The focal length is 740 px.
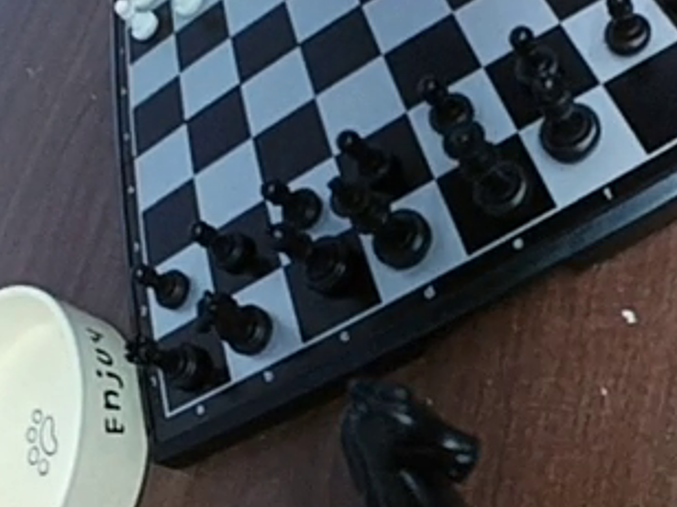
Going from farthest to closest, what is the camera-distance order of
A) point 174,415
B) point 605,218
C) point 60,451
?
point 60,451 → point 174,415 → point 605,218

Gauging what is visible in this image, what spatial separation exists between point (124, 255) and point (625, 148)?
0.753 ft

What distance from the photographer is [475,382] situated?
22.8cm

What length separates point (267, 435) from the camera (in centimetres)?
26.2

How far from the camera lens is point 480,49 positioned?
0.252 meters

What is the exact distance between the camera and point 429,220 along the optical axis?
23.8 centimetres

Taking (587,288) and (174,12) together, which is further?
(174,12)

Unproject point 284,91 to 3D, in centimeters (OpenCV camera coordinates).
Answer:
(-2.2, -6.6, 29.7)

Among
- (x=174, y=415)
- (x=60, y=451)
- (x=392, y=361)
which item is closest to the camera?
(x=392, y=361)

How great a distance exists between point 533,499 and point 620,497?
0.026 metres

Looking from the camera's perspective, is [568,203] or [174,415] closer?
[568,203]

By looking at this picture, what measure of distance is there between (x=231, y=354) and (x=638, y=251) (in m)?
0.143

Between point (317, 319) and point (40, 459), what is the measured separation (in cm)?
15.7

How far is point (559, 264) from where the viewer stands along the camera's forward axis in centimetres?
21.2

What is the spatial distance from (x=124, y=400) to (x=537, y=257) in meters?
0.171

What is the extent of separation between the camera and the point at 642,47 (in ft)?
0.712

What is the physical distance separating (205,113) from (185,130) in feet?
0.041

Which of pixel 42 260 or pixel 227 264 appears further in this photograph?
pixel 42 260

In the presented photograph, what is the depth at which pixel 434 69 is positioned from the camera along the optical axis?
260 millimetres

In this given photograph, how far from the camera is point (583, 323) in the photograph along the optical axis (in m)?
0.215

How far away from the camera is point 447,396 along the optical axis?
232mm

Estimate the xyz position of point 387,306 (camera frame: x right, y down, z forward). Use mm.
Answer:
(16, 17, 235)

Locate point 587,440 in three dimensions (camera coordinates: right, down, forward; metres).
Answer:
(0.071, 0.056, 0.202)
